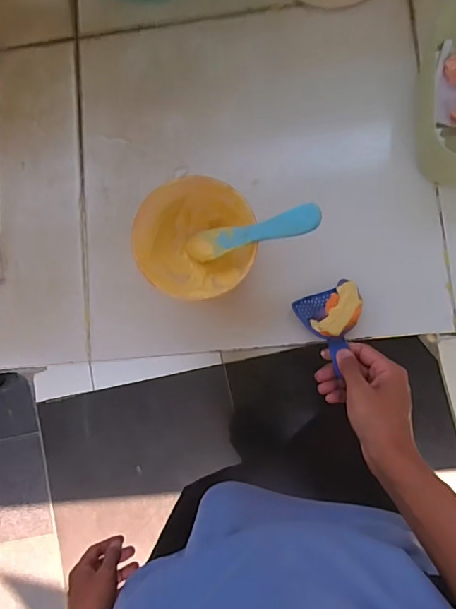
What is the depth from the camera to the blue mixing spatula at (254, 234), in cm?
42.8
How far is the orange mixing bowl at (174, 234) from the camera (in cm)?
47.1
